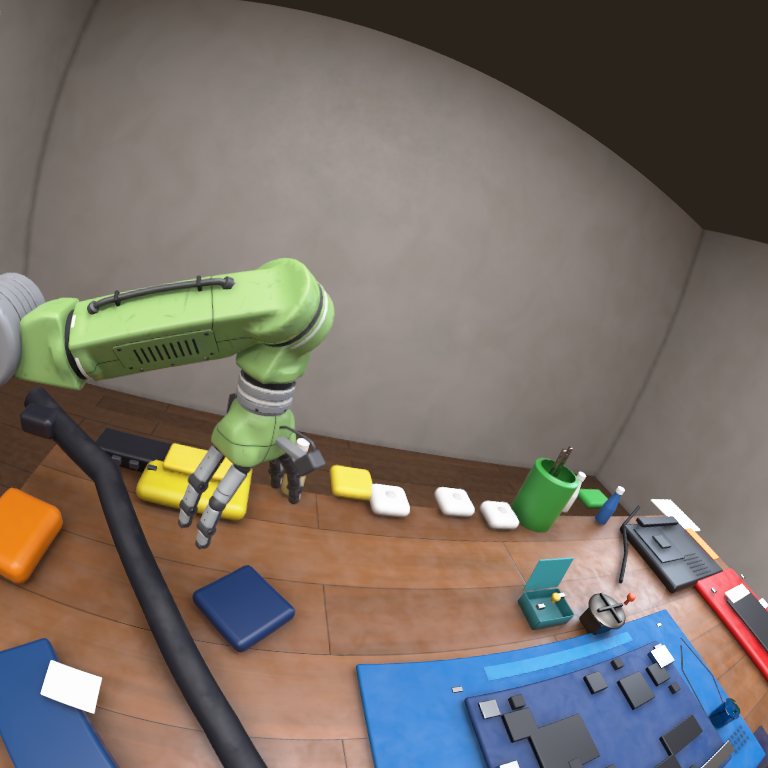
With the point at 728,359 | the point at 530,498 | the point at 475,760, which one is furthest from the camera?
the point at 728,359

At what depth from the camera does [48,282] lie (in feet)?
5.724

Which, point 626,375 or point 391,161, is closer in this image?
point 391,161

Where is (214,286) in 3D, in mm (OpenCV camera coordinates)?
(-149, -86, 314)

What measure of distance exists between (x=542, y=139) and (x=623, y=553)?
2.281 m

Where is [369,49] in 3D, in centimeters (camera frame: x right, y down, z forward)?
(-8.0, -183.6, 159.2)

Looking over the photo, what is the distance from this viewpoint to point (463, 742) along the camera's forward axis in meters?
0.372

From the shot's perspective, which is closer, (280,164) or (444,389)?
(280,164)

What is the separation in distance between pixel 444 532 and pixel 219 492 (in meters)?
0.607

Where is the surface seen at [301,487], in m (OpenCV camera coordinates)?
(-0.107, 0.134, 0.486)

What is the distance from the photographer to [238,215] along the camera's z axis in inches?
74.00

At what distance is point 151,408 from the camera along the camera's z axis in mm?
2121

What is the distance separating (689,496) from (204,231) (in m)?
3.729

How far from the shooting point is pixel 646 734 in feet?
1.188

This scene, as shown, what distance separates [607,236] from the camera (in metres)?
2.300

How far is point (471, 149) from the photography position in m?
1.936

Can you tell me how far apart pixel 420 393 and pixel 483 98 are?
1909mm

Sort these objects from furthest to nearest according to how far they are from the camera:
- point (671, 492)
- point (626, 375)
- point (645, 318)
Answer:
point (626, 375)
point (645, 318)
point (671, 492)

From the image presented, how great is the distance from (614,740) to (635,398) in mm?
3244

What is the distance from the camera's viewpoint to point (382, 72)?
1.667 metres

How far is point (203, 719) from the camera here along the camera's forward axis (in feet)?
0.989

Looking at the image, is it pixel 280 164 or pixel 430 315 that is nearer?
pixel 280 164

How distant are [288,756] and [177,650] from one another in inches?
7.58
